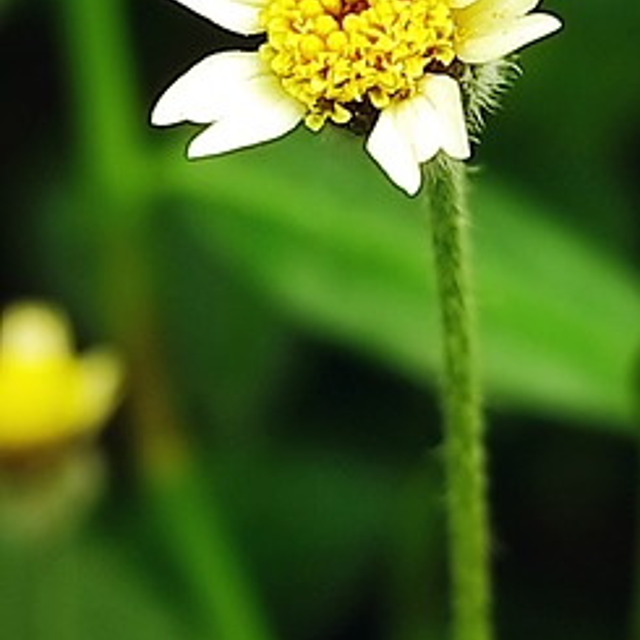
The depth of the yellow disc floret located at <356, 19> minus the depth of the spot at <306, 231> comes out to -0.070 m.
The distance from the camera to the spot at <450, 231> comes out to 0.138 m.
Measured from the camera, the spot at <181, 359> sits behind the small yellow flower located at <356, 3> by 0.123 m.
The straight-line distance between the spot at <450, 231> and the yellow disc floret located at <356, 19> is 0.009 m.
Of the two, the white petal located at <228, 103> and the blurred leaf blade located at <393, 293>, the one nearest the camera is the white petal.
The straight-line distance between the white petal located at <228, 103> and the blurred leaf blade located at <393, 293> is 0.071 m.
